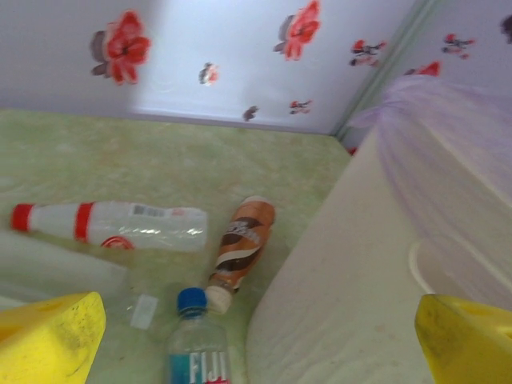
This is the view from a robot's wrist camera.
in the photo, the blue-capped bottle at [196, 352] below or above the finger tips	Below
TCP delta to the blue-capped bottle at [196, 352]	Left: 2.2 inches, down: 7.2 inches, forward: 4.0 inches
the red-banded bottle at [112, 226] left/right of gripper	Left
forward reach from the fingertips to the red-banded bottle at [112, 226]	8.2 inches
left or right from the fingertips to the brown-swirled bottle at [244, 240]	Left
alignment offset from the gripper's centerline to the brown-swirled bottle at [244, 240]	Left: 0.8 inches, down: 6.7 inches
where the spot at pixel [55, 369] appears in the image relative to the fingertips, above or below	Below
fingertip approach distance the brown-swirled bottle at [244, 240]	9.5 inches
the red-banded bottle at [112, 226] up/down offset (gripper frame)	Down: 5.0 inches
